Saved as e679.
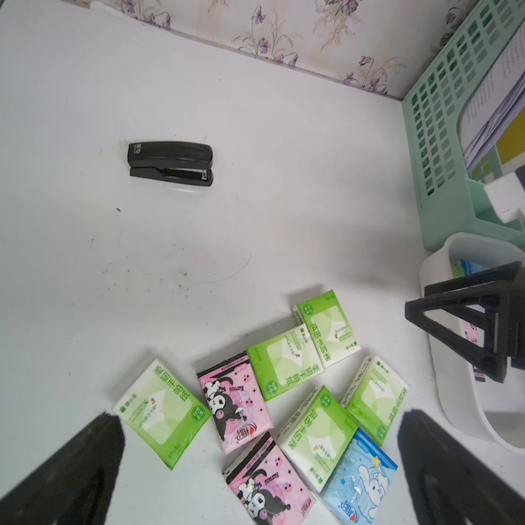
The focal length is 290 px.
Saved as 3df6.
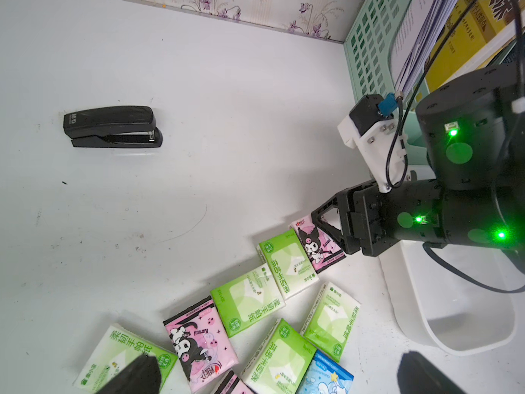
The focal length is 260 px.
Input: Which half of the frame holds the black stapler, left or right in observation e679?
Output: left
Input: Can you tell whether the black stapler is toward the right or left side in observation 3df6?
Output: left
